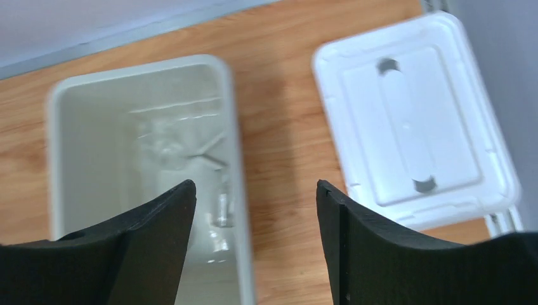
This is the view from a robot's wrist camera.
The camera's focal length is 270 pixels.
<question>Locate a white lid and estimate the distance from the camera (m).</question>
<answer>column 413, row 121, 0.40 metres</answer>
